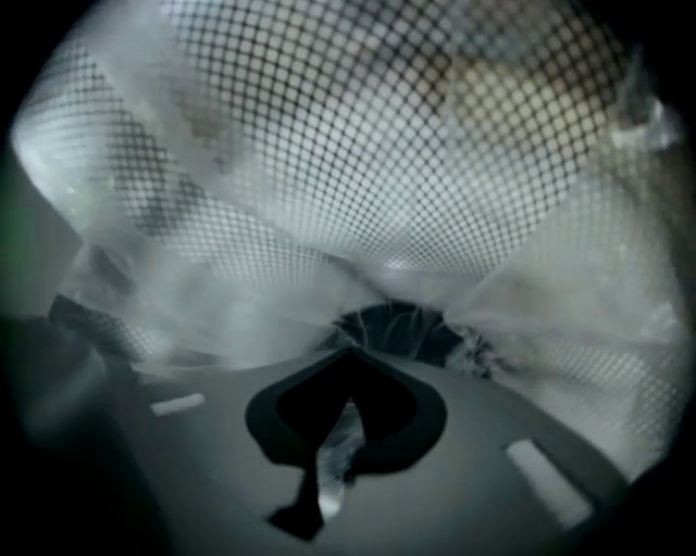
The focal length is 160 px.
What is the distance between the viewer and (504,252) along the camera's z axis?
17.8cm
